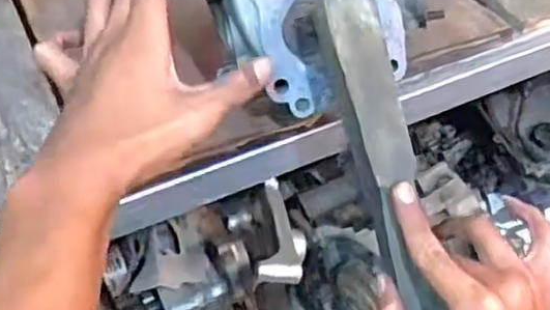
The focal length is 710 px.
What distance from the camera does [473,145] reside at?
117.7cm

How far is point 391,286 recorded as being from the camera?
41.7 cm

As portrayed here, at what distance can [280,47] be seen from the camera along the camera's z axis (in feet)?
1.46

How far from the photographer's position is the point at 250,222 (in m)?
1.05

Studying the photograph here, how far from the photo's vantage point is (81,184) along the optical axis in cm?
37.4

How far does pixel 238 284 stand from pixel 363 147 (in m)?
0.48

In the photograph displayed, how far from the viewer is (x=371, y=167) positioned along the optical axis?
16.30 inches

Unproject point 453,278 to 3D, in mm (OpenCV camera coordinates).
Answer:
(99, 69, 386)

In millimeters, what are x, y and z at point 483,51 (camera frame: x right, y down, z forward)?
(171, -85, 567)

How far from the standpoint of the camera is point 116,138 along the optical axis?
0.39 metres

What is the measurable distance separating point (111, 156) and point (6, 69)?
0.719 ft

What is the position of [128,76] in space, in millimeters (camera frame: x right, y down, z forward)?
(-77, -43, 405)

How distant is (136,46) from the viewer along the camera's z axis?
0.41 m

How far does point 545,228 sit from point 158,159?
9.41 inches

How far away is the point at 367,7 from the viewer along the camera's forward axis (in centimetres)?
40.6
